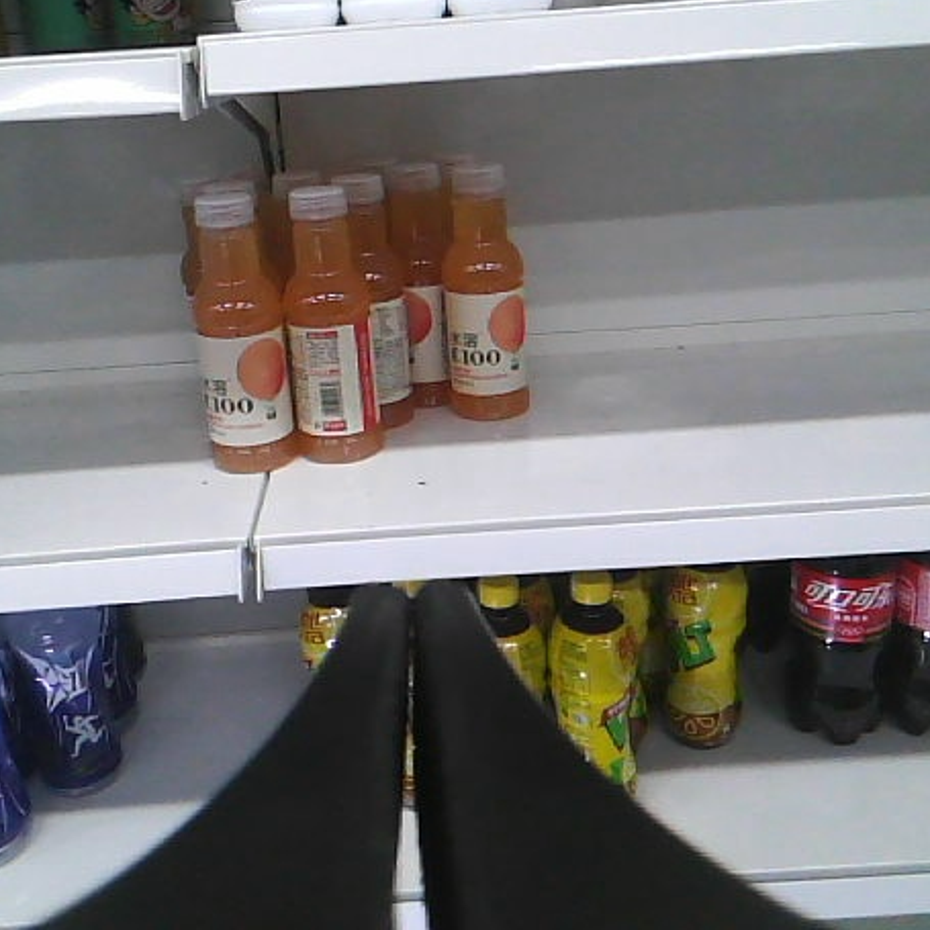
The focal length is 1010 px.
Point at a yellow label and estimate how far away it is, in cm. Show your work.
Pixel: (706, 601)
Endpoints: (670, 653), (736, 657)
Apparent size = sqrt((736 - 670)**2 + (657 - 653)**2) = 66 px
Real size ~ 5.3 cm
Distance from the camera = focal length * real size / apparent size = 1010 * 5.3 / 66 = 81.1 cm
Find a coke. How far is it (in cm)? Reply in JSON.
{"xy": [843, 597], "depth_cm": 80.9}
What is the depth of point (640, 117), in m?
0.886
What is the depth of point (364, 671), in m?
0.094
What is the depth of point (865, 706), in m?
0.847
